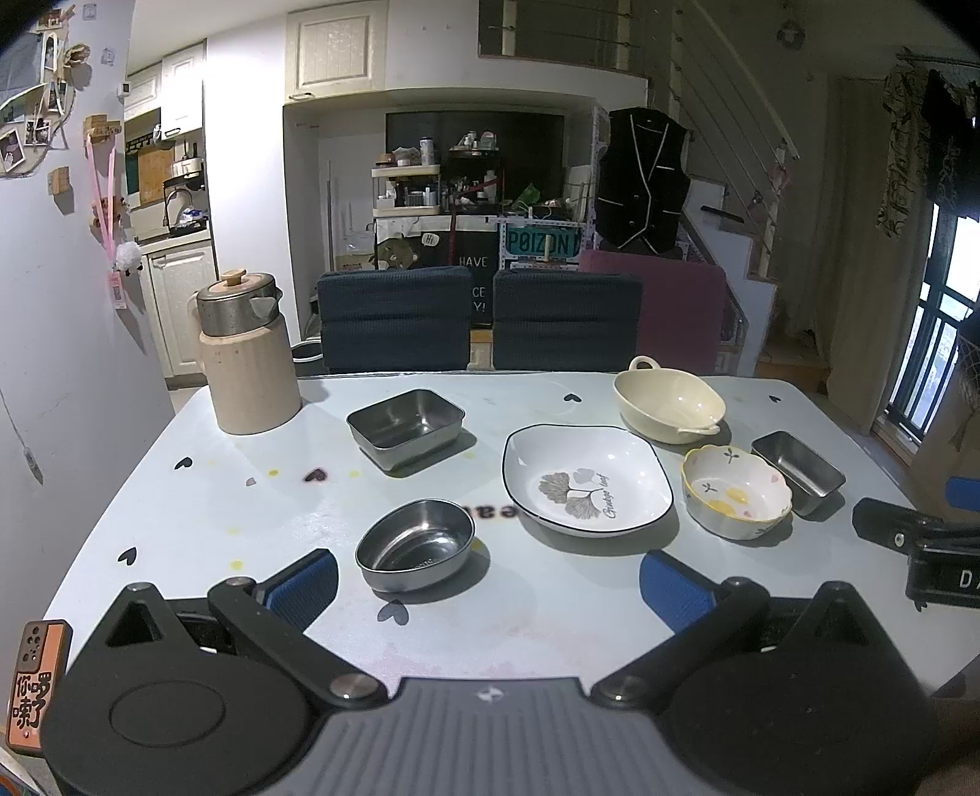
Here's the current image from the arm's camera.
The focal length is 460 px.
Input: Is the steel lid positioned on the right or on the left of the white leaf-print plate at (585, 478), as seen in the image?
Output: left
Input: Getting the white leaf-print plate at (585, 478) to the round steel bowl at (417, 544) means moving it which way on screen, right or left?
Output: left
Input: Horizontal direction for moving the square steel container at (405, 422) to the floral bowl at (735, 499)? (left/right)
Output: right
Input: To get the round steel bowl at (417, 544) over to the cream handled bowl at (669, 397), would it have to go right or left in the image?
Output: right
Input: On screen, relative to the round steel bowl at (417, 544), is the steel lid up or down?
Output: up
